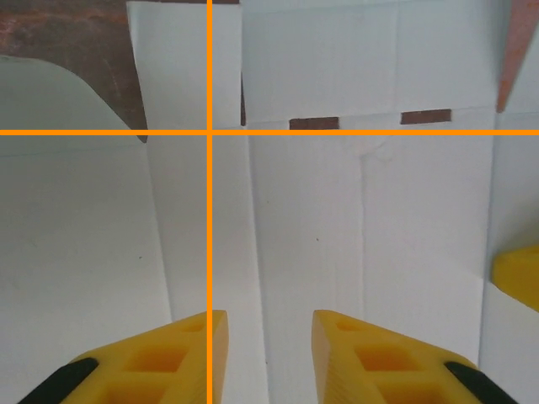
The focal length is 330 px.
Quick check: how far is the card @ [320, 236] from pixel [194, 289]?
About 6.1 centimeters.
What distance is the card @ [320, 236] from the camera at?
About 14.4 centimeters.
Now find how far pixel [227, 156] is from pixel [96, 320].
About 11.2 centimeters.
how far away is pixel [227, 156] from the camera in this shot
About 13.6 centimeters.
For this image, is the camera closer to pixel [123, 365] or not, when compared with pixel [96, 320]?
Yes.
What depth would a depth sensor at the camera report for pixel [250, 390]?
About 16.0 centimeters.
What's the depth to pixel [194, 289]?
About 14.9 centimeters.
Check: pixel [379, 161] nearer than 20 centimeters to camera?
Yes.
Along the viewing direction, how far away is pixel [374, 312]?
About 15.1 centimeters.
